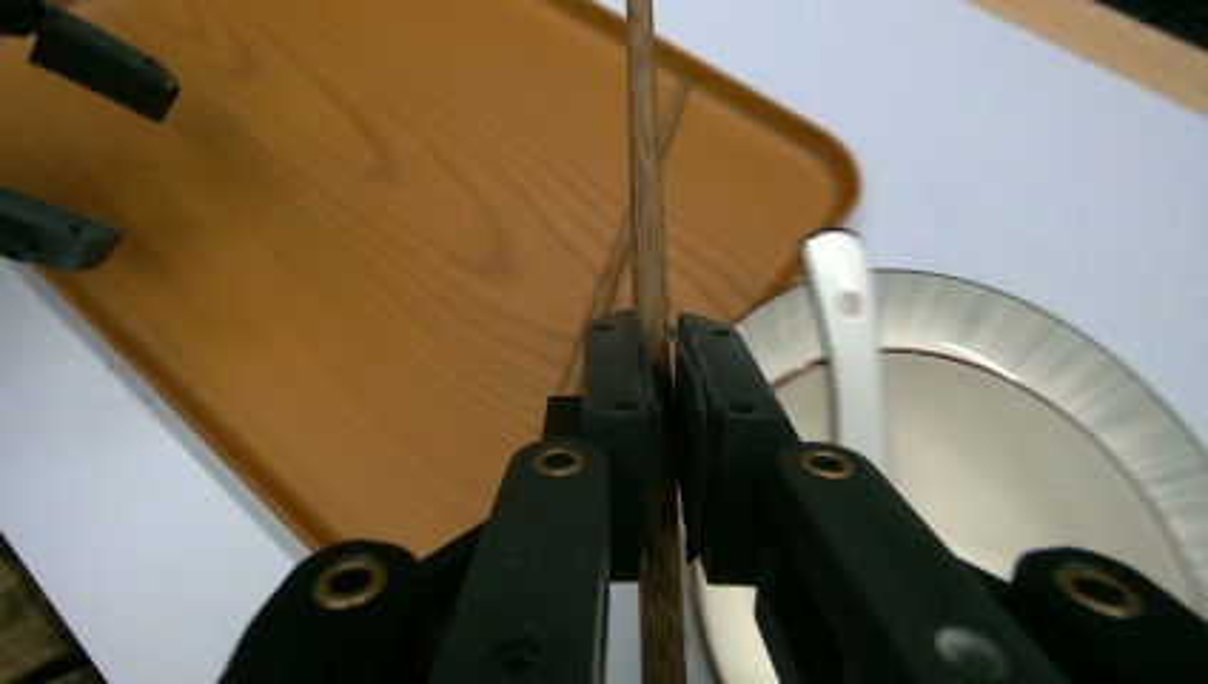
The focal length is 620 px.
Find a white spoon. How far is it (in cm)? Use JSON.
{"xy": [844, 343], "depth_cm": 15.4}
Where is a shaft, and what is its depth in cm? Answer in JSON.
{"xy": [651, 215], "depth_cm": 12.0}
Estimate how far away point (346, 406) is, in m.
0.224
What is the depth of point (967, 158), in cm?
29.6
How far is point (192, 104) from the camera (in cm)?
28.6
